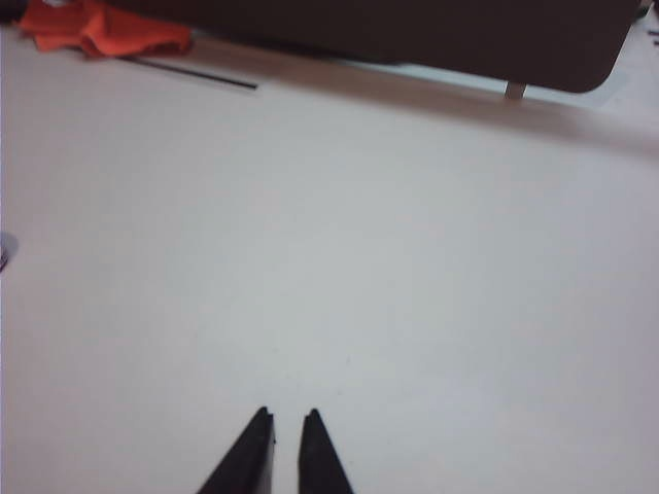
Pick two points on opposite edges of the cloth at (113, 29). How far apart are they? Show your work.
Physical size ≈ 26.4 cm
Opposite edges: (20, 29), (189, 29)
Size in the image = 189 - 20 = 169 px
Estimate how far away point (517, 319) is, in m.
0.340
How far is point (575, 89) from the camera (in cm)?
60.3
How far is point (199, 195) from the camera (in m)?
0.435
